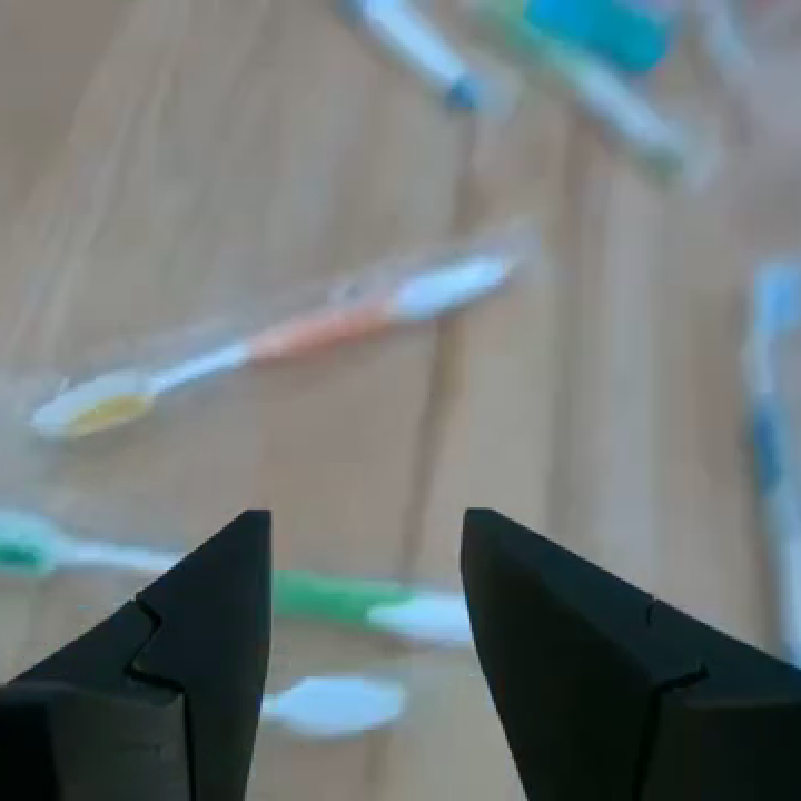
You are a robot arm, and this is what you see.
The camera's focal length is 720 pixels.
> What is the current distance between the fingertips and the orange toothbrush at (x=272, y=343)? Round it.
~5 inches
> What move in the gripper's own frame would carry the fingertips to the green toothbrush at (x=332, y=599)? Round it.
Left 0 inches / down 2 inches / forward 3 inches
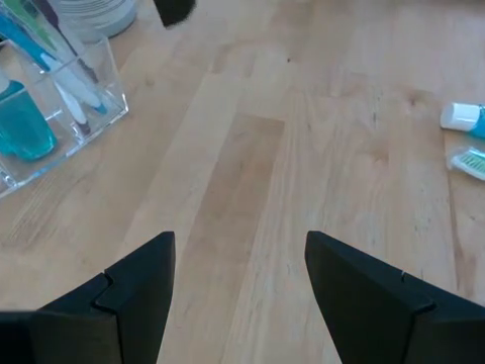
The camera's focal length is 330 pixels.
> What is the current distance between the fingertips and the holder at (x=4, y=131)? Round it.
~9 inches
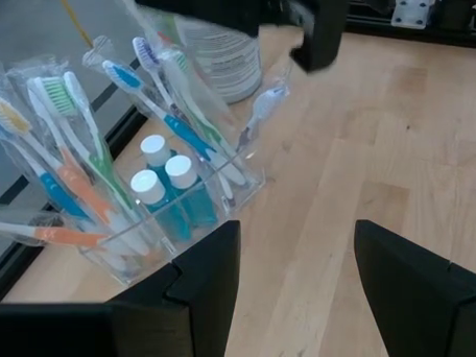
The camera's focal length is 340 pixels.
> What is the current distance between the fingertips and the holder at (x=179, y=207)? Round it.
~8 inches
